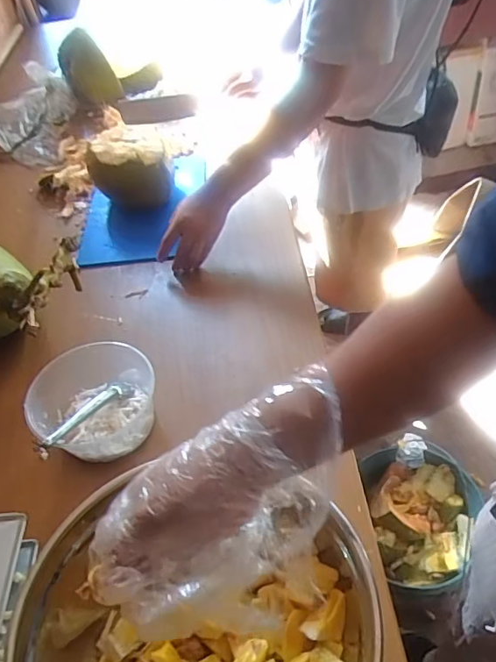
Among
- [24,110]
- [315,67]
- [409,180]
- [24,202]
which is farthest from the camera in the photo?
[24,110]

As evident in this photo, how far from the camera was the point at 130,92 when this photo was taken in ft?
4.90

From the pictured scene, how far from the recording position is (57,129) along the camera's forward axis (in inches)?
55.71

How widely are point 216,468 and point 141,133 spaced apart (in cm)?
89.9

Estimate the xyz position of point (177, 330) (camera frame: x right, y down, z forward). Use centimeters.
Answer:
(-11.6, 0.0, 88.0)

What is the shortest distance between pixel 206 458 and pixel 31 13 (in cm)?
226.1

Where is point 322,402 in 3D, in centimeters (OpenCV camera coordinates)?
(5.4, 5.1, 36.2)

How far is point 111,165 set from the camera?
104.2cm

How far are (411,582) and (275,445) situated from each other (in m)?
0.89

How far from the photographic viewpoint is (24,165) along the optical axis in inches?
53.02

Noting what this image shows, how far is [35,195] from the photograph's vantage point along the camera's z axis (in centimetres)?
122.7

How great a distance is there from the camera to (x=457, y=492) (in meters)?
1.13

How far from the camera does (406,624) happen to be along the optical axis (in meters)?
1.22

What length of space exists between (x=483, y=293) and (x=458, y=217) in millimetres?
1542

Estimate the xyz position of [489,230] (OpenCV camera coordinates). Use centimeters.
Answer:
(16.6, -6.9, 34.8)

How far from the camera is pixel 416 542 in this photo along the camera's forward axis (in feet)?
3.58

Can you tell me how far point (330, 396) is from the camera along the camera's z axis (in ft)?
1.19

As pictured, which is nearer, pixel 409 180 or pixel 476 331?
pixel 476 331

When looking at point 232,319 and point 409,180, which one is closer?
point 232,319

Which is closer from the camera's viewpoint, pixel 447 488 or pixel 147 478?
pixel 147 478

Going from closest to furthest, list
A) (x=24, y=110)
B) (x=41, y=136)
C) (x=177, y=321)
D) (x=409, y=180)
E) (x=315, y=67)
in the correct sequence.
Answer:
(x=315, y=67)
(x=177, y=321)
(x=409, y=180)
(x=41, y=136)
(x=24, y=110)

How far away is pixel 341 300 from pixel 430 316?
920mm

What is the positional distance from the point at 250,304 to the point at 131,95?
87.2cm
